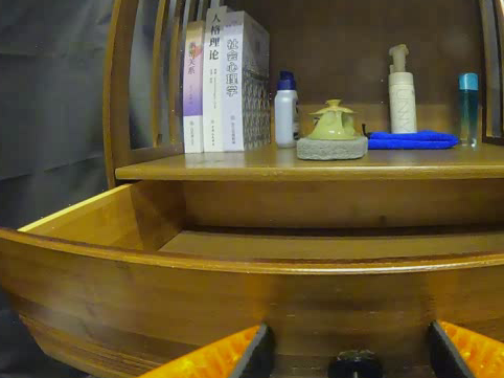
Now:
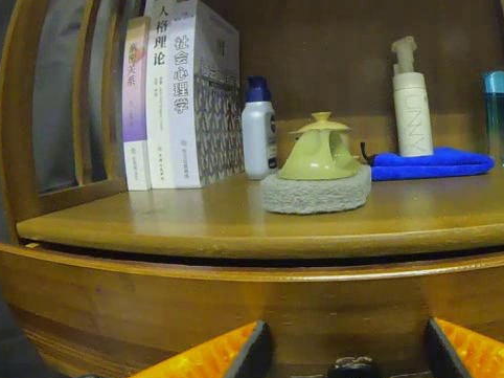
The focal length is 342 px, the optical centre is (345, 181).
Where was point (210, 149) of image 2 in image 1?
[249, 124]
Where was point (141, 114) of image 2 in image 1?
[199, 96]
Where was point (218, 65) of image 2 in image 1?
[255, 61]
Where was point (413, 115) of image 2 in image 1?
[402, 104]
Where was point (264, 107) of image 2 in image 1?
[291, 94]
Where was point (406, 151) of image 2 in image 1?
[395, 130]
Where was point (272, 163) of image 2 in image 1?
[295, 136]
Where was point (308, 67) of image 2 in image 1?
[324, 64]
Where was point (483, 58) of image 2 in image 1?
[464, 60]
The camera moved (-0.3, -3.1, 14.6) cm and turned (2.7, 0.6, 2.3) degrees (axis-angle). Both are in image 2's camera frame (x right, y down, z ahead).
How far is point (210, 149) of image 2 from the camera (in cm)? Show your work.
In image 1: (249, 124)
Lens distortion: too large to triangulate
Depth: about 38.2 cm
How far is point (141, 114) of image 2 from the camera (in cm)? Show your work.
In image 1: (199, 96)
Lens distortion: too large to triangulate
Depth: about 33.4 cm
